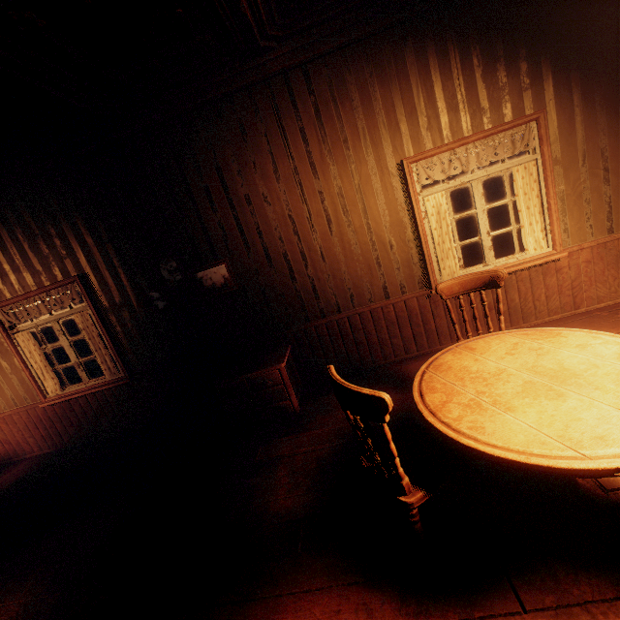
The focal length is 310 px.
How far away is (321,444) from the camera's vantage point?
313cm

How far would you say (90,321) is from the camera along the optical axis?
4.41 m

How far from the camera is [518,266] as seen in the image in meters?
3.76

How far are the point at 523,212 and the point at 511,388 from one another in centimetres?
279

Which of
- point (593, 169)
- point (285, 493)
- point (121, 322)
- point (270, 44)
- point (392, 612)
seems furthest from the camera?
point (121, 322)

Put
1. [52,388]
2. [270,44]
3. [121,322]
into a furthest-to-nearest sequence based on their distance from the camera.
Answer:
[52,388]
[121,322]
[270,44]

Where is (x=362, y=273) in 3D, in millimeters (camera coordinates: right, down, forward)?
(687, -473, 4035)

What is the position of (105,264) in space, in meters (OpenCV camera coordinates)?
(-2.79, -0.61, 4.22)

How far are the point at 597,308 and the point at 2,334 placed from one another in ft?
26.7

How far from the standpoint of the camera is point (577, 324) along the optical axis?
3.73 metres

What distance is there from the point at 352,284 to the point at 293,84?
2.40 m

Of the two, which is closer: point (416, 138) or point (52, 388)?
point (416, 138)

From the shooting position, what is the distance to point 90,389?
4652mm

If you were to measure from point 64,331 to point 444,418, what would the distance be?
5215mm

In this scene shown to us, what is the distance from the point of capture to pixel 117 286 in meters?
4.30

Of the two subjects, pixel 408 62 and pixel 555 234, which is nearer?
pixel 408 62

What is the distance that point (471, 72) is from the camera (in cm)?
337

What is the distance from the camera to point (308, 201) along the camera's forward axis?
3.84m

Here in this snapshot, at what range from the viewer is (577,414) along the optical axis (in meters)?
1.52

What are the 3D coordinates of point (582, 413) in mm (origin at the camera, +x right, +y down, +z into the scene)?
(1334, 505, 1517)

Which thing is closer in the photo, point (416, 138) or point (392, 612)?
point (392, 612)

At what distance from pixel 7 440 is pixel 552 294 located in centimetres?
846

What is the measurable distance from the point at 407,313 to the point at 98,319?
14.0 feet
